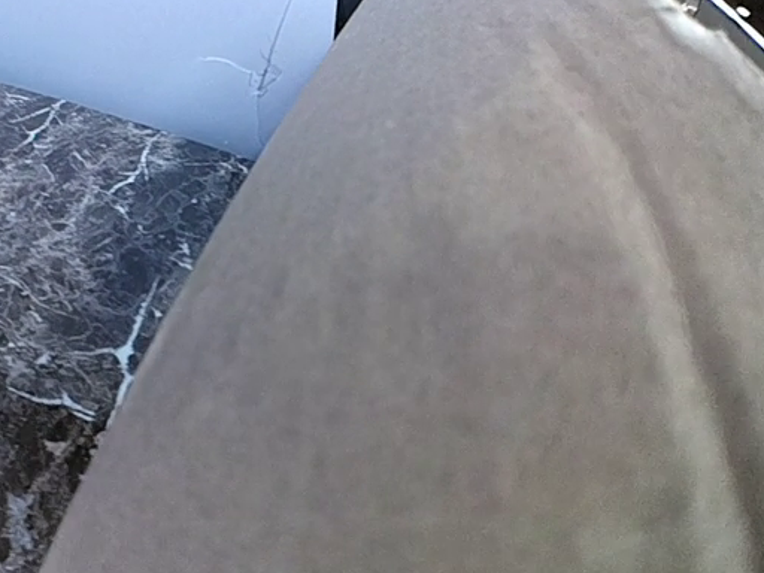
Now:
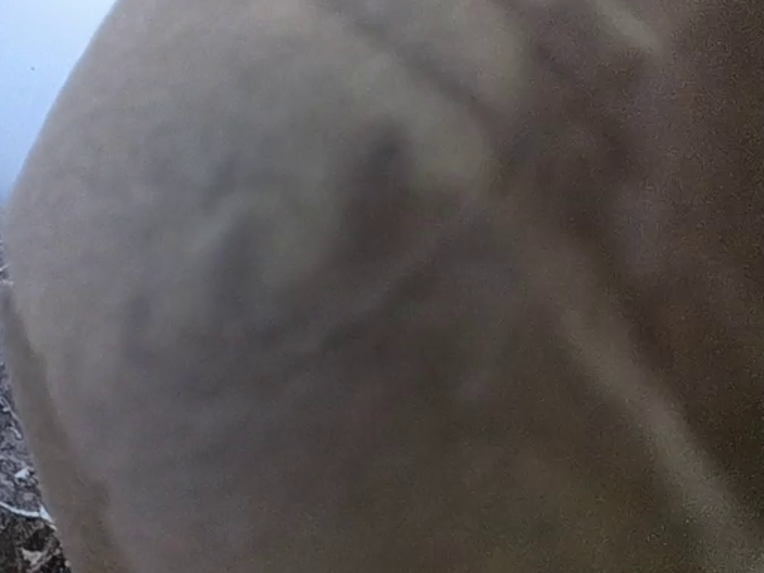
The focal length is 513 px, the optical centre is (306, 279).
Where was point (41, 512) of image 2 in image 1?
[63, 399]
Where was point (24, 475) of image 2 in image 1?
[45, 360]
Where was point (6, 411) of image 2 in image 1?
[25, 294]
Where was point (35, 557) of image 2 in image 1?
[58, 448]
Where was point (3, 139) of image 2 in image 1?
[12, 19]
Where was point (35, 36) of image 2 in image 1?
out of view
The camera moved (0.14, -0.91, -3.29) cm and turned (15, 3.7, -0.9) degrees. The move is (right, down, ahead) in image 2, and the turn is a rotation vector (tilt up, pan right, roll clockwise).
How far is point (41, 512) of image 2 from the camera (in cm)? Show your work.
In image 1: (63, 399)
Lens distortion: too large to triangulate
Estimated depth ≈ 33.1 cm
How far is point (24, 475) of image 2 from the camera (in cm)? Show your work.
In image 1: (45, 360)
Lens distortion: too large to triangulate
Estimated depth ≈ 35.5 cm
